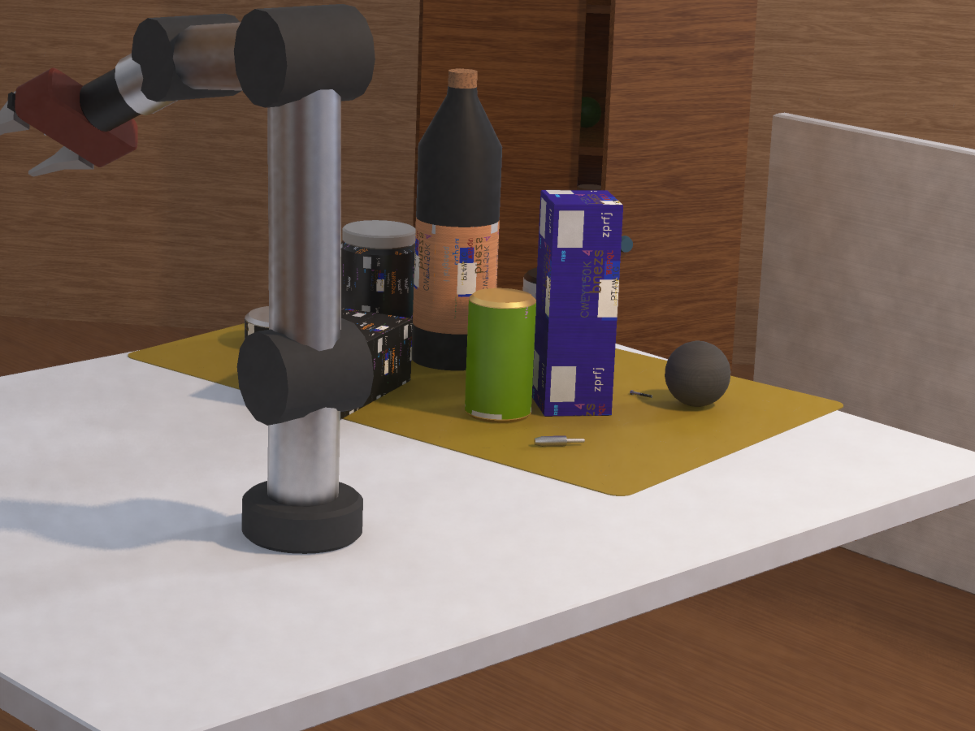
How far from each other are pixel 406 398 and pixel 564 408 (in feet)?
0.537

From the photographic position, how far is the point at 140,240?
539.7cm

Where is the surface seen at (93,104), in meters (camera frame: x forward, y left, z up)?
(2.212, 0.376, 0.249)

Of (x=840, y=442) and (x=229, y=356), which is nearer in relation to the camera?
(x=840, y=442)

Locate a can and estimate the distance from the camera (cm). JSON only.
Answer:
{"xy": [500, 355], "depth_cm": 225.5}

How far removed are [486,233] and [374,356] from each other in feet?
0.655

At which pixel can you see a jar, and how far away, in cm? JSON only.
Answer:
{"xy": [378, 267], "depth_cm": 247.8}

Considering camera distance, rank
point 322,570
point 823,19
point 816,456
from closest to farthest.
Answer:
1. point 322,570
2. point 816,456
3. point 823,19

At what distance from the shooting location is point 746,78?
150.31 inches

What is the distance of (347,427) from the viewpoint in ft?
7.380

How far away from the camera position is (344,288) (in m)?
2.503

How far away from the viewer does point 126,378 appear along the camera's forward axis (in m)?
2.382

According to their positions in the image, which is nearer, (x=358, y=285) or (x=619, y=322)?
(x=358, y=285)

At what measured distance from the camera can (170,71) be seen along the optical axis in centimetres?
213.4

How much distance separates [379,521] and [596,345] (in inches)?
15.37

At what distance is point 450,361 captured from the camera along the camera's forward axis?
244.8 cm

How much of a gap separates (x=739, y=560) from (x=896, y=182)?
2.099 meters

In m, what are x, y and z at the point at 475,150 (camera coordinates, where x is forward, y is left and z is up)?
(2.390, 0.012, 0.221)

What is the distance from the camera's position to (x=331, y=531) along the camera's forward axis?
1.913 m
